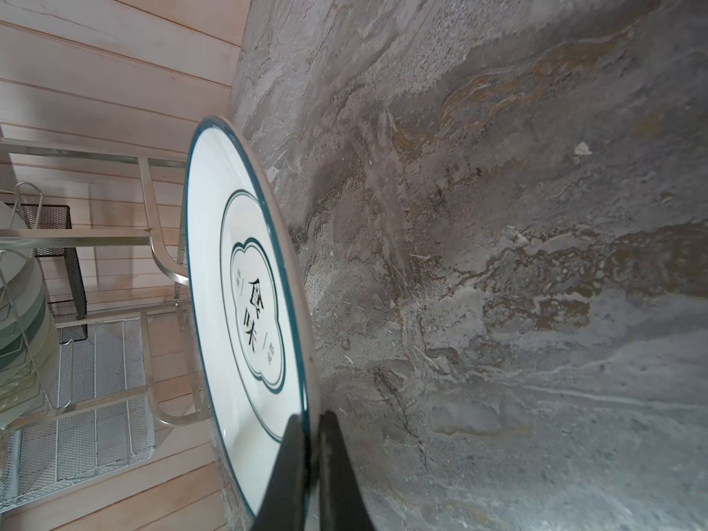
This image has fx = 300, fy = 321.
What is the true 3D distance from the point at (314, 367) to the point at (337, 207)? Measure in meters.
Around 0.222 meters.

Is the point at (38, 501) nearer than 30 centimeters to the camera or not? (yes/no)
No

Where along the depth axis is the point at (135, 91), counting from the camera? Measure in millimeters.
It's roughly 439 millimeters from the lens.

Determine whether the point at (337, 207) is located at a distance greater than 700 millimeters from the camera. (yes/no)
No

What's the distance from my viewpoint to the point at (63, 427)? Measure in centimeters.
It's 55.7 centimeters away.

